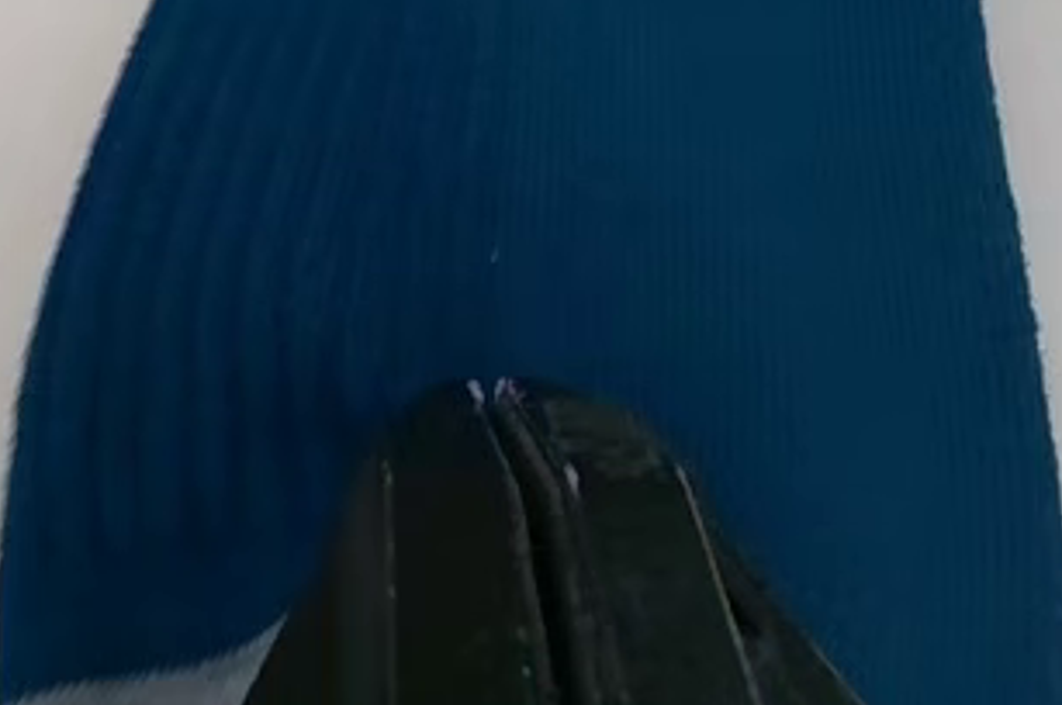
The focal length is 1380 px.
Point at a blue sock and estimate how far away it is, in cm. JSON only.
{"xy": [558, 60], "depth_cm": 11.6}
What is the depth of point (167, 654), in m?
0.089
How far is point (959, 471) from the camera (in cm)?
10.1
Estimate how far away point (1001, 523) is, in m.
0.100
